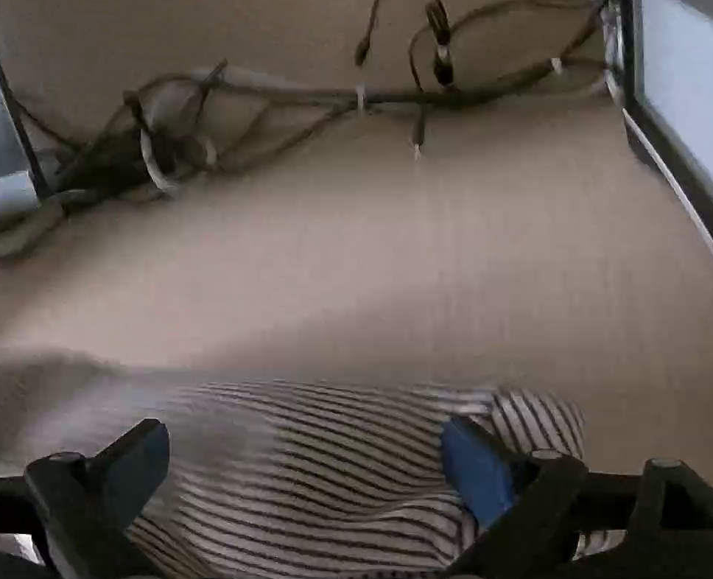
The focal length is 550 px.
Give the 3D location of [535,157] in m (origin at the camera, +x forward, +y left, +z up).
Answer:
(0.353, -0.122, 0.089)

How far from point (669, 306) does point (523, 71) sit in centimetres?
22.9

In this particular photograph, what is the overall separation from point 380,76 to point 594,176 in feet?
0.584

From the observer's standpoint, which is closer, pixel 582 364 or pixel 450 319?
pixel 582 364

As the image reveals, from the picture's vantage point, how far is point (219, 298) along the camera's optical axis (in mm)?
306

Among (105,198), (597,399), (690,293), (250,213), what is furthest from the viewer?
(105,198)

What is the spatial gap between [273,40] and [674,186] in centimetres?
30.6

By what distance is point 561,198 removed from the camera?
31.4cm

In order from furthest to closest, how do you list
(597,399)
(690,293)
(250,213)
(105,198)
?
(105,198) → (250,213) → (690,293) → (597,399)

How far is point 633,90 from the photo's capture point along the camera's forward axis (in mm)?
325

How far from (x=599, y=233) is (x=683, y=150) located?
0.072 meters

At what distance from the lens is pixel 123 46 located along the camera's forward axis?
0.418m

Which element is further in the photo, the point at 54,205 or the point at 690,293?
the point at 54,205

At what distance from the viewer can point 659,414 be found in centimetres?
19.4

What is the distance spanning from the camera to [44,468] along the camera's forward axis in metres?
0.082

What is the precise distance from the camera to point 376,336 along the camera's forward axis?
26.2 cm

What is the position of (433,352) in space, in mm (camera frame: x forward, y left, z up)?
(246, -35, -28)

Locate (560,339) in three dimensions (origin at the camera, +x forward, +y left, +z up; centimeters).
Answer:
(23.6, -9.2, -2.2)

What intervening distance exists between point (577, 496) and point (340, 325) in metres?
0.198

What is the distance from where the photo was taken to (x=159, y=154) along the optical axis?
1.287 feet

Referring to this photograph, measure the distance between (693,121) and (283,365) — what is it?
0.828 feet

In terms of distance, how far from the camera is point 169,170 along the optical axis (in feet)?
1.321

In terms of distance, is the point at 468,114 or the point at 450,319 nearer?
the point at 450,319
